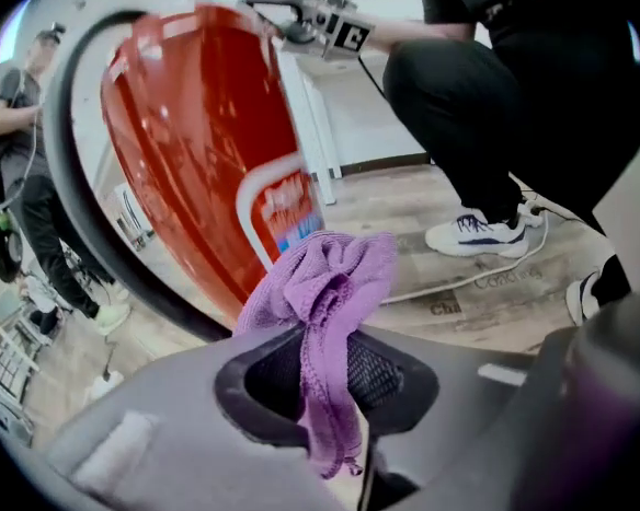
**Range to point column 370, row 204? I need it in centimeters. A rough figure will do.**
From the lens, point column 370, row 204 is about 71 cm away.

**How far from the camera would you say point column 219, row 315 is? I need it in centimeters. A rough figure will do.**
The distance between the lens and point column 219, row 315 is 41 cm.

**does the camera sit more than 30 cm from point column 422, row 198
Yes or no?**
Yes.

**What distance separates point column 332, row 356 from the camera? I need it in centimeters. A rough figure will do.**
Seen from the camera, point column 332, row 356 lies at a depth of 9 cm.

